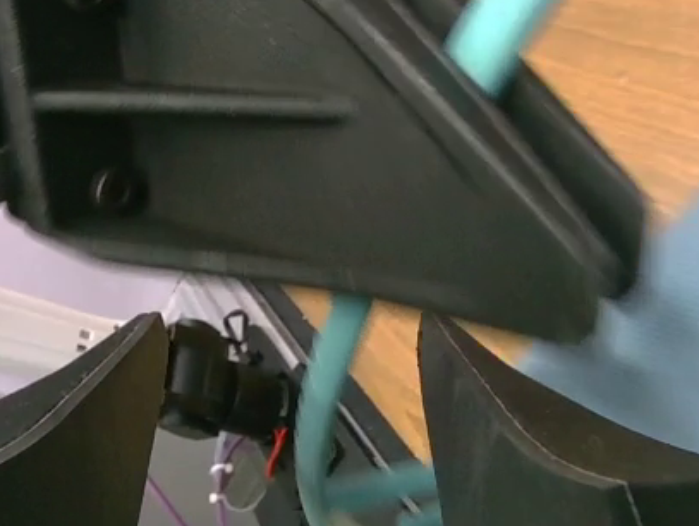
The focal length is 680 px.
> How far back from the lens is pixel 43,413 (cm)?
8.9 cm.
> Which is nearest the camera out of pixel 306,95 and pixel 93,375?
Pixel 306,95.
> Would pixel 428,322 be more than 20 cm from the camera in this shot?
No.
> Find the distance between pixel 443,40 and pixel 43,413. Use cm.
7.0 cm.
